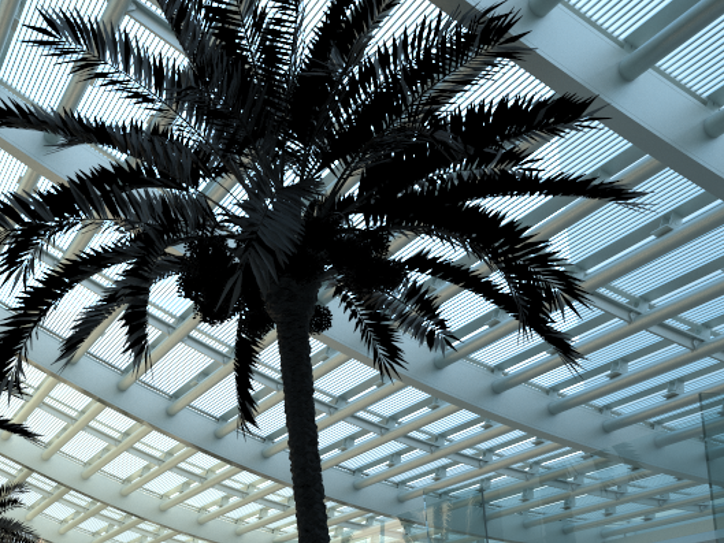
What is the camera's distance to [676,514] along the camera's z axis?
7.11m

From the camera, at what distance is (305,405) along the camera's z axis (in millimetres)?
9077

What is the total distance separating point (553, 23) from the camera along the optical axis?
1069 centimetres

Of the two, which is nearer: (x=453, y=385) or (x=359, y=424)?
(x=453, y=385)

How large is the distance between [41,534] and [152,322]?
49.9ft

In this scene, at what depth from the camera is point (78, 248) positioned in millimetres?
16833

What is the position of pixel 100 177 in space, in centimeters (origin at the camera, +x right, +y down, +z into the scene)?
(-206, -72, 975)

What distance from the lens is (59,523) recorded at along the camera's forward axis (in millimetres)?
31440

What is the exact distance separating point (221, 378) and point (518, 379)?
500cm

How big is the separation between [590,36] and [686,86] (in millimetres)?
1082

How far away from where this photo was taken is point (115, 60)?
8484mm

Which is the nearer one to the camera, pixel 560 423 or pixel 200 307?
pixel 200 307

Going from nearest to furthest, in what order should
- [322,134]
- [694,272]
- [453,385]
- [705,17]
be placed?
[322,134]
[705,17]
[694,272]
[453,385]

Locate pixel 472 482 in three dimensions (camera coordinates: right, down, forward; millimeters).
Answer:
(2081, 3837, 22104)

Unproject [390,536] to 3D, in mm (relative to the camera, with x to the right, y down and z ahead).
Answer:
(261, 2231, 10089)

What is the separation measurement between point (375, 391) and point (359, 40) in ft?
33.9

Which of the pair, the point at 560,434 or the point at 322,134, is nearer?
the point at 322,134

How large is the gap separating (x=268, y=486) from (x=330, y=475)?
1.92 meters

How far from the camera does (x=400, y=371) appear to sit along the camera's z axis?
53.1 ft

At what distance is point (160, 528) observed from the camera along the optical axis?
97.0 ft

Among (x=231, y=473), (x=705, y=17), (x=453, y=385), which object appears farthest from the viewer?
(x=231, y=473)

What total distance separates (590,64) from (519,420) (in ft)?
23.3

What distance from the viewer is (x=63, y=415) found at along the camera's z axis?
916 inches
